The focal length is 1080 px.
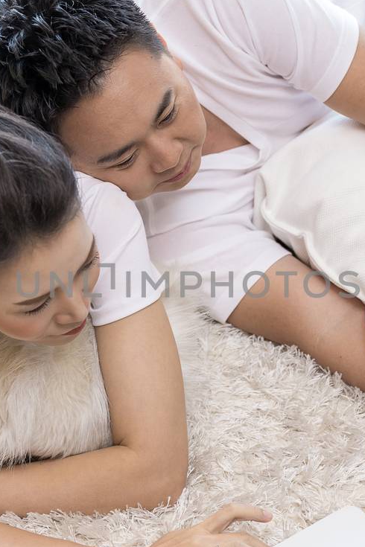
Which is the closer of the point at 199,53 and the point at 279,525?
the point at 279,525

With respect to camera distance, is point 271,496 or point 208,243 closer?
point 271,496

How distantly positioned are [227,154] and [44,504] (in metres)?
0.55

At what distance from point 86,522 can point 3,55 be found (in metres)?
0.53

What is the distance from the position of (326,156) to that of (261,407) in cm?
34

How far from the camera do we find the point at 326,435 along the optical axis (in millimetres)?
1299

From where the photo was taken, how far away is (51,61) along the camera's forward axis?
45.2 inches

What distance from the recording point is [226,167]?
1474 mm

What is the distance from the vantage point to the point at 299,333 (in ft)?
4.57

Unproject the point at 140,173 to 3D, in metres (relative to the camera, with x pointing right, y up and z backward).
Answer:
(-0.05, 0.12, -1.25)

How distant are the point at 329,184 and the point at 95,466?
0.48m

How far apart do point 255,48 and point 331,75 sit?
11cm

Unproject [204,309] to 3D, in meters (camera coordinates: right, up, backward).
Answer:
(0.03, -0.05, -1.44)

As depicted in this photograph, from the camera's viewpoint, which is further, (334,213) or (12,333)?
(334,213)

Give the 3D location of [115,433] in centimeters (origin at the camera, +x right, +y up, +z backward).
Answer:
(-8, -18, -122)

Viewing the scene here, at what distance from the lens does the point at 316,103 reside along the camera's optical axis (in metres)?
1.52

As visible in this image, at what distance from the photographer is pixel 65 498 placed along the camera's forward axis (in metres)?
1.20

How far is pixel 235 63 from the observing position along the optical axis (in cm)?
141

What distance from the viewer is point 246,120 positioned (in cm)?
147

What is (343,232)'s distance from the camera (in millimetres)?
1366

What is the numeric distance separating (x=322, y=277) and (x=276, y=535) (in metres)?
0.39
